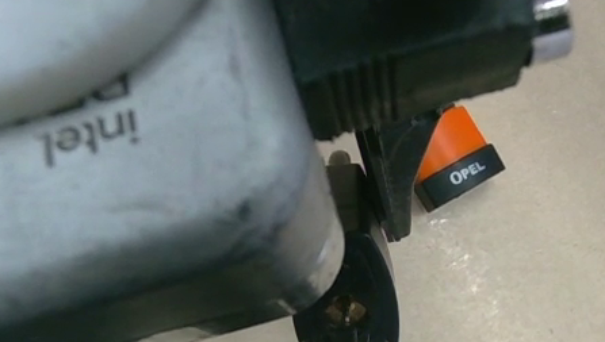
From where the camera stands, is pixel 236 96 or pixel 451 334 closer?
pixel 236 96

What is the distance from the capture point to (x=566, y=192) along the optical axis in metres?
0.33

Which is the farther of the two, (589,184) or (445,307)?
(589,184)

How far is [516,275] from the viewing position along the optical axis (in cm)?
31.2

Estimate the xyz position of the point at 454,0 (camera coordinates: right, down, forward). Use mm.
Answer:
(9, -10, 37)

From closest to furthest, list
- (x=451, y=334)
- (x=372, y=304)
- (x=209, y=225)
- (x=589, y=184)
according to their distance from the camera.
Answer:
(x=209, y=225) → (x=372, y=304) → (x=451, y=334) → (x=589, y=184)

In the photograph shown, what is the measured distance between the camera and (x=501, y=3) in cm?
3.6

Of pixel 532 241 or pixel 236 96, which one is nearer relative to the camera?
pixel 236 96

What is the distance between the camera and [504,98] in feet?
1.08

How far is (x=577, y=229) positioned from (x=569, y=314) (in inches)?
1.93

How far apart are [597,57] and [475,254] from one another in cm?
14.5

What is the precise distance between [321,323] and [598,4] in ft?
0.97

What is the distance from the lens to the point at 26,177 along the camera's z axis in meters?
0.03

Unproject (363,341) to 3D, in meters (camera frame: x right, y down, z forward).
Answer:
(0.013, 0.037, 0.124)

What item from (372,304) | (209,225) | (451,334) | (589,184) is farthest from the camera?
(589,184)

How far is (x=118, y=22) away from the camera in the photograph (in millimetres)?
33

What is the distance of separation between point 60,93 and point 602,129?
0.36 metres

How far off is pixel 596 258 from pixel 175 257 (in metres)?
0.34

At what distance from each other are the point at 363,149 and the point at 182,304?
11.4 centimetres

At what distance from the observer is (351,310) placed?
0.16m

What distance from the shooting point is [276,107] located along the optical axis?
0.04 metres

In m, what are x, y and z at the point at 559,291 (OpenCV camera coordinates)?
(0.145, 0.067, 0.314)

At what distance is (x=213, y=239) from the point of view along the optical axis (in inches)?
1.28
